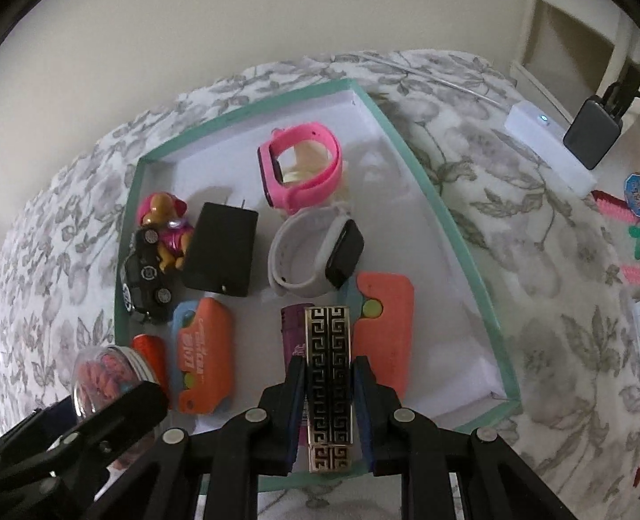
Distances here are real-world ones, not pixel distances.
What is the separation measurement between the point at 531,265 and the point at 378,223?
11.7 cm

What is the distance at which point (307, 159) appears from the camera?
0.178 metres

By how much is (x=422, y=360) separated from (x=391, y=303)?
0.130ft

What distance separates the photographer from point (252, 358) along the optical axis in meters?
0.154

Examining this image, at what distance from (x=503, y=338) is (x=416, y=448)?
85 millimetres

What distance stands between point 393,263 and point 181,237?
0.143 metres

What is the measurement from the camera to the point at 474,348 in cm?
13.6

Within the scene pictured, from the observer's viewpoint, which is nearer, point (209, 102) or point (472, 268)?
point (472, 268)

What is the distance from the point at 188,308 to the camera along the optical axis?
153 mm

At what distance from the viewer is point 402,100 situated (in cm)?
24.3

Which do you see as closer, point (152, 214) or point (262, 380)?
point (262, 380)

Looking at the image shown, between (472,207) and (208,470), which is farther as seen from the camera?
(472,207)

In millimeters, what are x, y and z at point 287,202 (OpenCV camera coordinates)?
(-17, -30, 142)

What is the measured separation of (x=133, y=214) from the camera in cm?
20.3

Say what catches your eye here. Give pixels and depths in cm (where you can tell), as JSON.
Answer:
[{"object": "black charger", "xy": [221, 255], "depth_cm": 15.1}, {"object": "pink watch", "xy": [303, 166], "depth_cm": 17.9}, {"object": "white watch", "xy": [316, 255]}, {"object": "black-and-gold patterned lighter", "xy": [328, 379], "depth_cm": 11.0}]

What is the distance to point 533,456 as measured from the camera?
0.098m

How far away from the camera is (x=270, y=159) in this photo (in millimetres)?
149

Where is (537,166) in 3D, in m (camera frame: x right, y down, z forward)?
(0.205, -0.098, 0.189)
